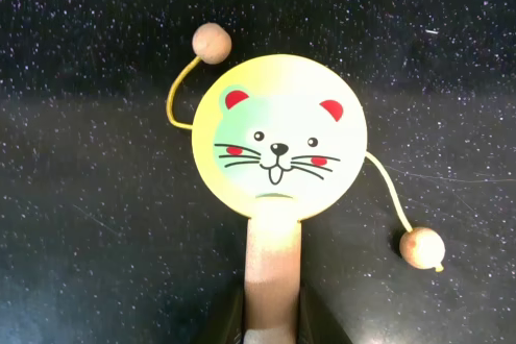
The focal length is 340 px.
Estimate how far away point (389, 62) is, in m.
0.114
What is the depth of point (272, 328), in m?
0.083
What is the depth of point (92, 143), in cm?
10.9
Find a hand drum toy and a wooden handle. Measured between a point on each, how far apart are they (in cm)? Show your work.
Hand drum toy: pixel (278, 151), depth ≈ 8.8 cm
Wooden handle: pixel (273, 271), depth ≈ 8.6 cm
Difference in the image plane ≈ 3.0 cm
Depth difference = 8.8 - 8.6 = 0.2 cm
Distance = √(difference in the image plane² + depth difference²) = √(3.0² + 0.2²) = 3.0 cm
